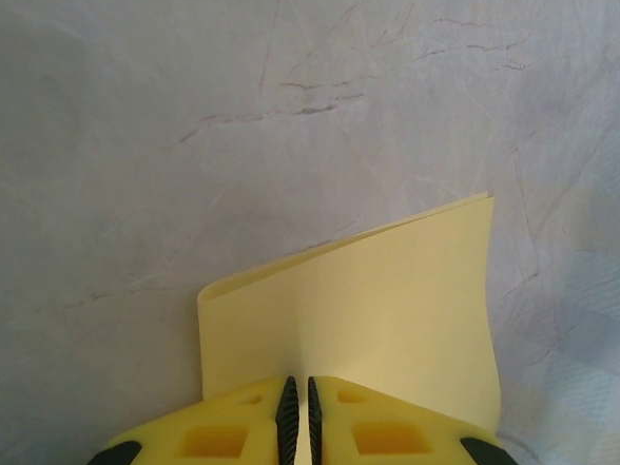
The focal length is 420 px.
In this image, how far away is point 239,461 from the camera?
0.057 m

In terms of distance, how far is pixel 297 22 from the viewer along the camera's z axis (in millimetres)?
72

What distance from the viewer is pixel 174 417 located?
6.9 cm

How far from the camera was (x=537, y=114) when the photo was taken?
133mm

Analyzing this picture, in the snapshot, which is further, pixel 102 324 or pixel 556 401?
pixel 556 401

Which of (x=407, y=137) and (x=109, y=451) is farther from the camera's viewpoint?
(x=407, y=137)

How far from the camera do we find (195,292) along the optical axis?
72mm

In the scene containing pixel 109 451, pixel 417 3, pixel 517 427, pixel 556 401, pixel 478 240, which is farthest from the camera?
pixel 556 401

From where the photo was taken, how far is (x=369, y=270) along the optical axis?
0.100 m

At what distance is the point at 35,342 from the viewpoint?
0.057 metres

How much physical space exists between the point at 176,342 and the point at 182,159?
0.104 feet

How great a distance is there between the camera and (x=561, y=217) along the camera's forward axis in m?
0.165

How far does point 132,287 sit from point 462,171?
90 millimetres

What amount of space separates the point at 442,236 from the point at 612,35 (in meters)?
0.109

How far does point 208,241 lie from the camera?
0.071 metres

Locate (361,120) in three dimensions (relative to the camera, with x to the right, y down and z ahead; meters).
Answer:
(0.011, -0.023, 0.087)

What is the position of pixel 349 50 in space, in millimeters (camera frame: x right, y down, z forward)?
(8, -35, 81)

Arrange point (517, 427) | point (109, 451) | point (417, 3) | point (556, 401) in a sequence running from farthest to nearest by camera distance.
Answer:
1. point (556, 401)
2. point (517, 427)
3. point (417, 3)
4. point (109, 451)

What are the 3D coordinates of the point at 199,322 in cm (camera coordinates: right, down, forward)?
(-2.0, 1.6, 7.4)

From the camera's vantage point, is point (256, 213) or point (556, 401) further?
point (556, 401)

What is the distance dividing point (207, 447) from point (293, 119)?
60mm

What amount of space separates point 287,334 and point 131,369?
0.106ft

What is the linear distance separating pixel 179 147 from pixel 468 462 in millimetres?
62
